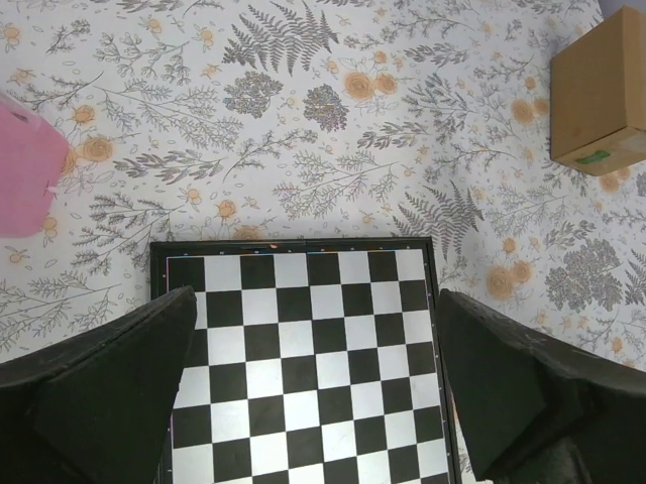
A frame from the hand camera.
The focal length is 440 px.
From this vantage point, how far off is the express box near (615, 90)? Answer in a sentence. Measured from the camera, the express box near (615, 90) is 561 millimetres away.
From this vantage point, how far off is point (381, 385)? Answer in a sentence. Measured from the camera, point (381, 385) is 467 millimetres away.
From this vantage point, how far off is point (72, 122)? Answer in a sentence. Measured from the camera, point (72, 122) is 439 millimetres away.
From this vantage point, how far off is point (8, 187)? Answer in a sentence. Measured from the camera, point (8, 187) is 367 millimetres away.
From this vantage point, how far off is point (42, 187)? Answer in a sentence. Measured from the camera, point (42, 187) is 397 millimetres away.
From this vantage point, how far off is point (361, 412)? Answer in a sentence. Measured from the camera, point (361, 412) is 455 millimetres away.
